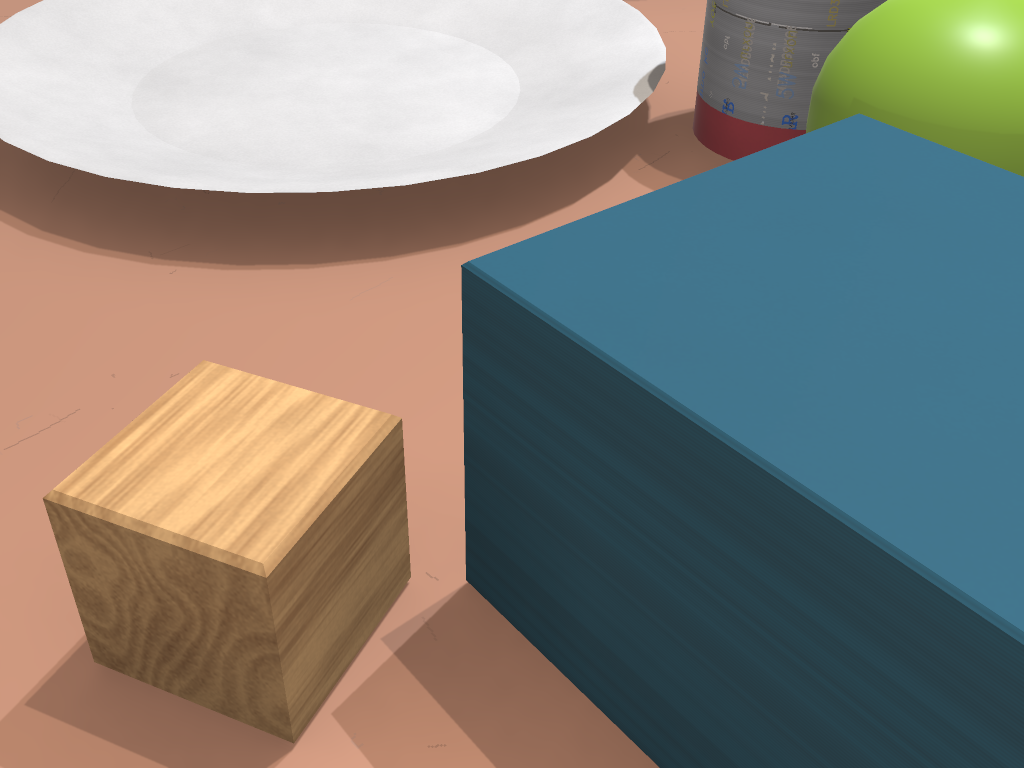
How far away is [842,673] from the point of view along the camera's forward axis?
5.54 inches

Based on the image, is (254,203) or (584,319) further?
(254,203)

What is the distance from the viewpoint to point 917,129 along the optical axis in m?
0.281

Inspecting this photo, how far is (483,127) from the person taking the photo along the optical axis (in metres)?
0.391

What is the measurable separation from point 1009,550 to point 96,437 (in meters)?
0.200

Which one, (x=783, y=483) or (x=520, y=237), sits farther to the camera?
(x=520, y=237)

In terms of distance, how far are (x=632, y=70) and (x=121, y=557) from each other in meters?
0.281

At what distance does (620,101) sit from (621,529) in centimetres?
23.5

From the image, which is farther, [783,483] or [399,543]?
[399,543]

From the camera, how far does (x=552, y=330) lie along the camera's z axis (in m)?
0.164

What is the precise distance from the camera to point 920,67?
0.923ft

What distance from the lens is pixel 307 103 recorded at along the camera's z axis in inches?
16.01

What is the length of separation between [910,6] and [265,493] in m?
0.220

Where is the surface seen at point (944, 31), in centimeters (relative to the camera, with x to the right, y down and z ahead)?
(11.0, -8.9, 28.2)

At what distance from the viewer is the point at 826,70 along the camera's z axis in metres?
0.309

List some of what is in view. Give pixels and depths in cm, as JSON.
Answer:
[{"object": "plate", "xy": [317, 87], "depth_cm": 41.9}]

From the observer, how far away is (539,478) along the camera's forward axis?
183 millimetres

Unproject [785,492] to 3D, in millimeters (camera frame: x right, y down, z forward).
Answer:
(34, 13, 137)
